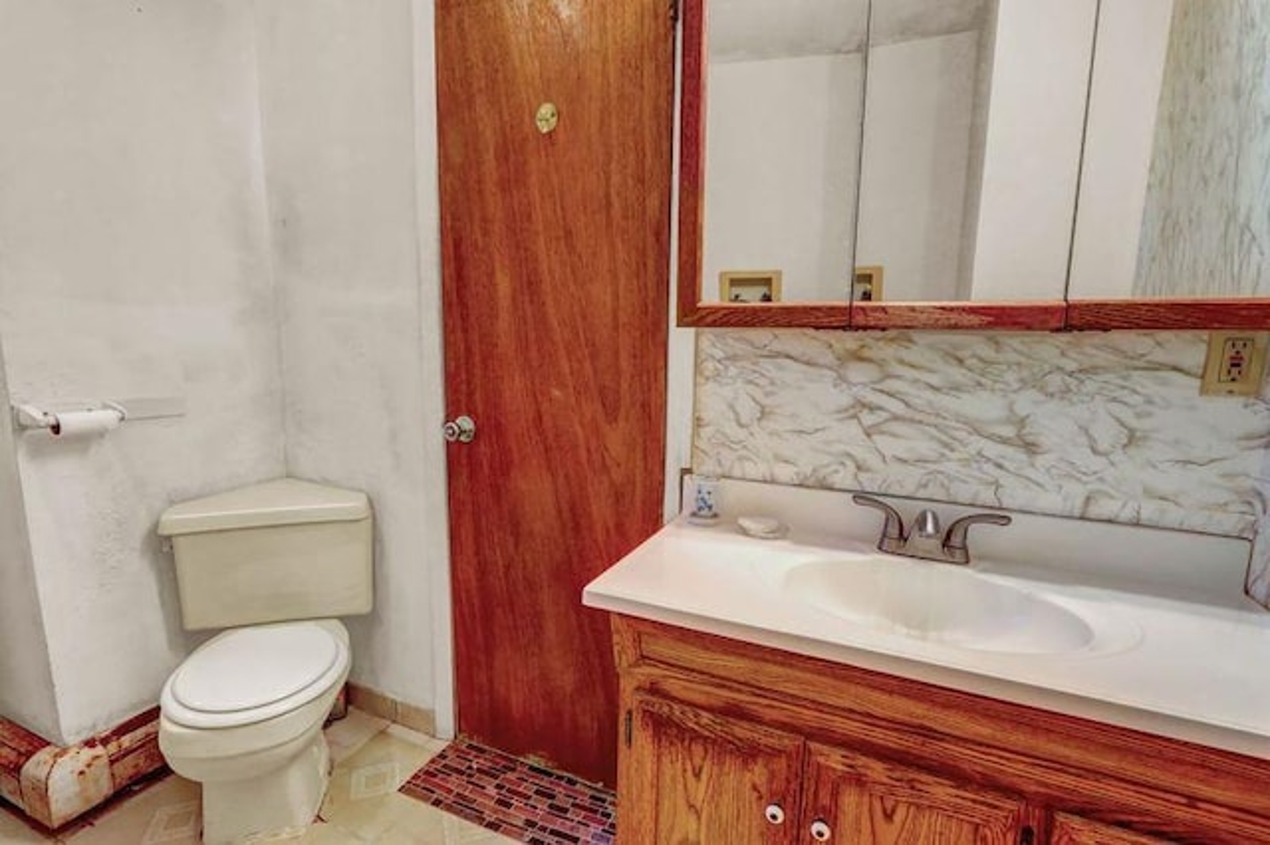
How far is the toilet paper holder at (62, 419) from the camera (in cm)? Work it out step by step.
Edge pixels: (13, 419), (126, 418)
Physical size ≈ 25.6 cm
Size in pixels = sqrt((126 - 13)^2 + (419 - 418)^2) = 113 px
Focal length ≈ 630 px
Distance = focal length * physical size / size in pixels = 630 * 25.6 / 113 = 142.7 cm
